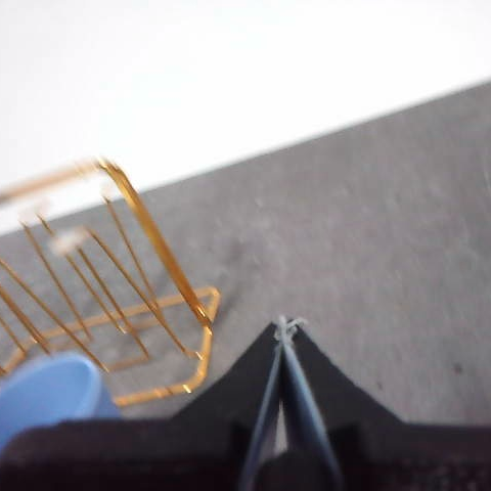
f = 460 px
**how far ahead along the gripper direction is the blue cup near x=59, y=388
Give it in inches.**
4.9 in forward.

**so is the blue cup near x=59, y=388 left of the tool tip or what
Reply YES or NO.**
YES

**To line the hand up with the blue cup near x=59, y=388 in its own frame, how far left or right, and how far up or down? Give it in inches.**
5.4 in left, 4.3 in down.

